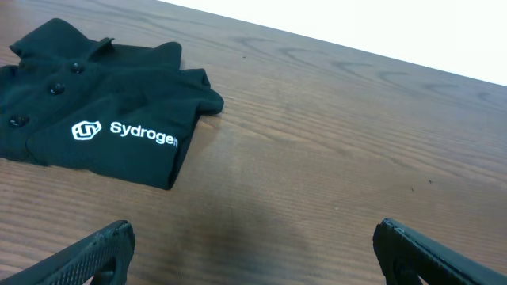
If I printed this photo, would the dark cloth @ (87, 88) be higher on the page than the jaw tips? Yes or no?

yes

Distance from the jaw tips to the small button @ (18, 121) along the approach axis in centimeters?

12.5 cm

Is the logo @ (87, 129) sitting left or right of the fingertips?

left

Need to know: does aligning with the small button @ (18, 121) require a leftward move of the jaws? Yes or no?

yes

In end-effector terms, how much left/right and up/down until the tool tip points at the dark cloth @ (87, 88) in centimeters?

left by 16.9 cm; up by 0.8 cm

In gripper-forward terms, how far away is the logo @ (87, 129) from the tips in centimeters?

13.2 cm

